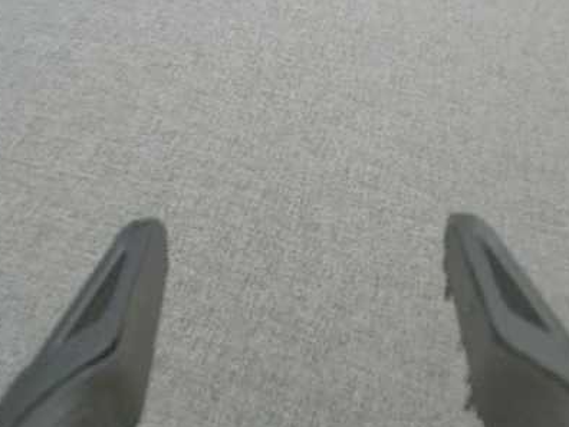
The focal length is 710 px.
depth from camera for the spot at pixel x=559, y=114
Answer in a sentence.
Measured from the camera, the spot at pixel x=559, y=114 is 10.7 inches away.
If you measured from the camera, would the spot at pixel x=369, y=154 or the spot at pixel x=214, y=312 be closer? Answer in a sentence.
Measured from the camera, the closer of the spot at pixel x=369, y=154 and the spot at pixel x=214, y=312 is the spot at pixel x=214, y=312.
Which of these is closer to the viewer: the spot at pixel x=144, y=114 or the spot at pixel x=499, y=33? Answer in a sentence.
Between the spot at pixel x=499, y=33 and the spot at pixel x=144, y=114, the nearer to the camera turns out to be the spot at pixel x=144, y=114.
